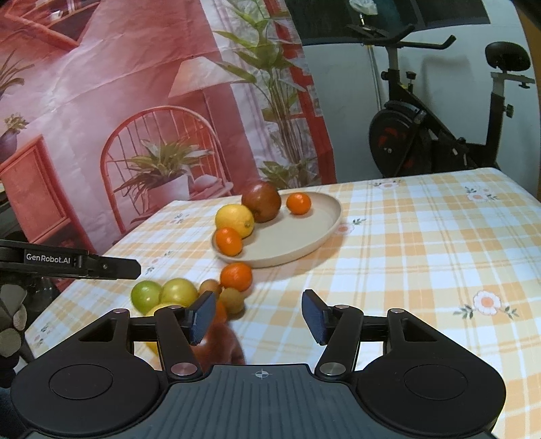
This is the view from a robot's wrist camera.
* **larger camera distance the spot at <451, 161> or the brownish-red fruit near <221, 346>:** the spot at <451, 161>
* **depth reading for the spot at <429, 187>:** 35.5 cm
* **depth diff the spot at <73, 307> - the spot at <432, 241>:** 12.0 cm
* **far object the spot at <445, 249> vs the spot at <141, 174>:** the spot at <141, 174>
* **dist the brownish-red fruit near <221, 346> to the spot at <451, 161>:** 120.3 cm
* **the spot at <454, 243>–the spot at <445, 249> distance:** 1.7 cm
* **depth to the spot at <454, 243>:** 22.5 cm
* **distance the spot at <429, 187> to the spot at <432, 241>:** 16.7 cm
